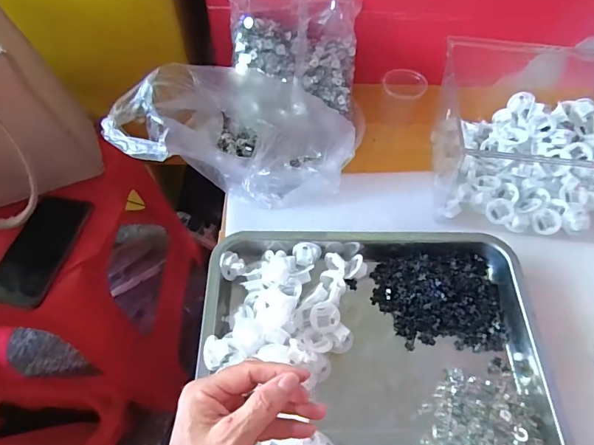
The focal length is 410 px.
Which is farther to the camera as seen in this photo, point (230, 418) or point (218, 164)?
point (218, 164)

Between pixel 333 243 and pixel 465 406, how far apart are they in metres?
0.24

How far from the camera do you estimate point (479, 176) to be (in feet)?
1.93

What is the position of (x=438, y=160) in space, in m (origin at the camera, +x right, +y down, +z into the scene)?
(0.215, -0.093, 0.621)

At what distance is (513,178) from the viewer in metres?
0.58

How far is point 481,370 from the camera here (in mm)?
458

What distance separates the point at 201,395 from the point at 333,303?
0.22 metres

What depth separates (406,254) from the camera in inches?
20.81

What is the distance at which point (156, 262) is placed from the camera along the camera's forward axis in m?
1.37

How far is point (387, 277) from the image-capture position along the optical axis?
1.676ft

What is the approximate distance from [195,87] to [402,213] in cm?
32.6

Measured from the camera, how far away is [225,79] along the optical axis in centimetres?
57.6

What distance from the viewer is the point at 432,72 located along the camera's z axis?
75.2 centimetres

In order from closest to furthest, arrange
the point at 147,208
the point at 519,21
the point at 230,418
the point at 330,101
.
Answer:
the point at 230,418, the point at 330,101, the point at 519,21, the point at 147,208

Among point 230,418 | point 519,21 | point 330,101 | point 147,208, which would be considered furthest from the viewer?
point 147,208

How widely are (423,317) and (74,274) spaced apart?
495 mm

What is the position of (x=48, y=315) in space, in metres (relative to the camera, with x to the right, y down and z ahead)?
(-0.363, 0.137, 0.604)

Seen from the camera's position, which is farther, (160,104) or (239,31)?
(239,31)

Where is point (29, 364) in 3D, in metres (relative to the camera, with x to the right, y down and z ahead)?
(-0.778, 0.416, 1.198)

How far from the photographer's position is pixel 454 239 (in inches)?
20.49

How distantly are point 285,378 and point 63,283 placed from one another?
0.45m

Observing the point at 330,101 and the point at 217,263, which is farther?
the point at 330,101

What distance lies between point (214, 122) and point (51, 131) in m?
0.23
